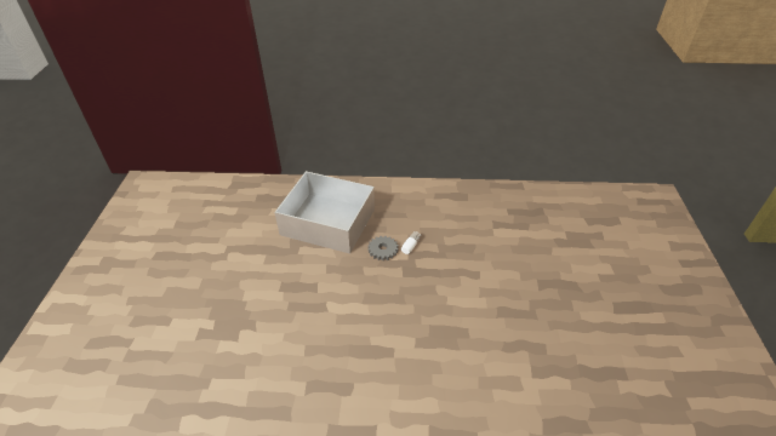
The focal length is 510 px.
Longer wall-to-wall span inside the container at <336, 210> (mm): 106 millimeters
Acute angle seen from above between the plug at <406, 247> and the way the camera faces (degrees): 30 degrees
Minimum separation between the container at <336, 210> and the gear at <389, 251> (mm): 19 millimeters
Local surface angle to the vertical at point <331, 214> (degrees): 90 degrees
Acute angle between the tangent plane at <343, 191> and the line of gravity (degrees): 0 degrees
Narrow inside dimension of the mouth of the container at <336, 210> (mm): 92 millimeters
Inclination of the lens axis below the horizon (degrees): 43 degrees
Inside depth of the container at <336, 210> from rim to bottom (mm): 43 millimeters
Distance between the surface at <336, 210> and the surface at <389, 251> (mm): 120 millimeters
